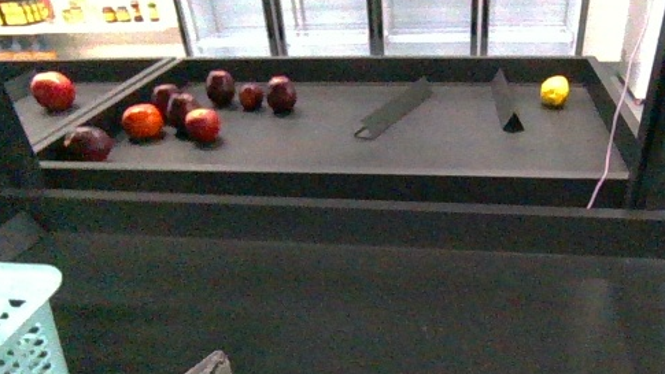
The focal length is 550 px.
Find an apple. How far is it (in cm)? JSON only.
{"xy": [51, 88], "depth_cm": 142.9}
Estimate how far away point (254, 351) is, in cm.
68.4
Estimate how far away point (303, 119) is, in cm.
133.1
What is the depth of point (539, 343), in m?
0.696
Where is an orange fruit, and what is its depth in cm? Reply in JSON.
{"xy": [143, 122], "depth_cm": 125.0}
